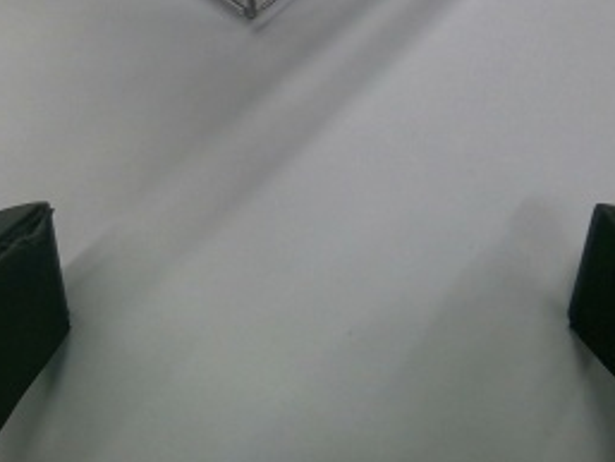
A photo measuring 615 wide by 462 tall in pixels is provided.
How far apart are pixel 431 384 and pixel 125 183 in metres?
0.072

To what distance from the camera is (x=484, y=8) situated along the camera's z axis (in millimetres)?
130

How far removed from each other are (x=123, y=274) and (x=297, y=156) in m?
0.043

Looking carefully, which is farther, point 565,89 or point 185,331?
point 565,89

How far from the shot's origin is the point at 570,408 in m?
0.095

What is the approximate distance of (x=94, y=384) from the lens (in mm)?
91

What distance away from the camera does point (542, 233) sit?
10.7 cm

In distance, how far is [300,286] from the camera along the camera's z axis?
0.100m

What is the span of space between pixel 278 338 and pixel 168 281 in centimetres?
2.4

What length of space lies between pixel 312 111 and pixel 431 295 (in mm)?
47

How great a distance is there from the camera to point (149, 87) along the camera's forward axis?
4.53 inches

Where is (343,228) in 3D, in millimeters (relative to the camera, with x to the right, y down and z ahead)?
(7, 0, 105)

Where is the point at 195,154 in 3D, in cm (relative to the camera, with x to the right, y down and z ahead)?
(-2.4, -1.6, 10.9)

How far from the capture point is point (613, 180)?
0.371 feet

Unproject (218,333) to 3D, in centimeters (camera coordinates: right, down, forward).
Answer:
(-1.6, 1.9, 9.6)

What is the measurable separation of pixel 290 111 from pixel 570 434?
0.272 feet

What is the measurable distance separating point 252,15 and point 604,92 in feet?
0.275

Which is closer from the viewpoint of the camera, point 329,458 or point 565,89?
point 329,458

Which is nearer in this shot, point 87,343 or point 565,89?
point 87,343

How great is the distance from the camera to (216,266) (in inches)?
3.95

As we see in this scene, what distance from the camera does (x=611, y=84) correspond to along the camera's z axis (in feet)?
0.403
